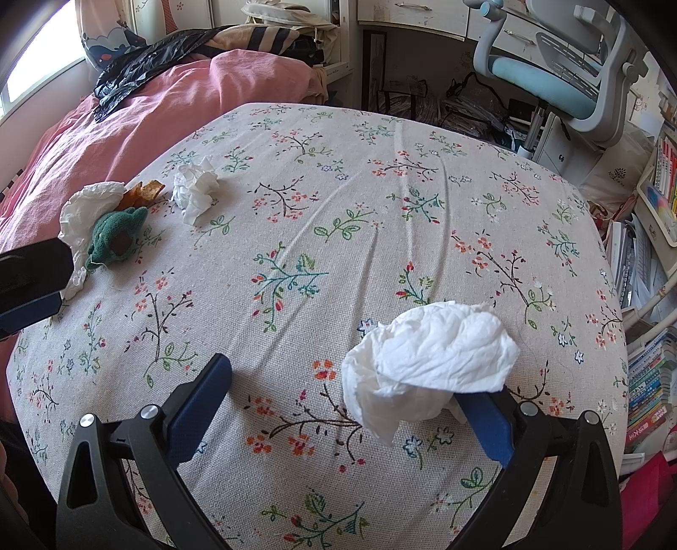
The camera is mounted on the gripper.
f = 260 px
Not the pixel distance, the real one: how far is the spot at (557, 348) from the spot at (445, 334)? About 10.9 cm.
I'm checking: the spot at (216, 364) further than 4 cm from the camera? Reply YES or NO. YES.
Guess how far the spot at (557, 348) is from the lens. About 10.5 cm.
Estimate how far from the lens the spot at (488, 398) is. About 6.9 cm.
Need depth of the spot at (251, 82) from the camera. About 33.7 cm.
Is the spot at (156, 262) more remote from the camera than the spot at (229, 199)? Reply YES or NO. NO.
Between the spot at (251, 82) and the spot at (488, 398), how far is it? About 51.6 cm.
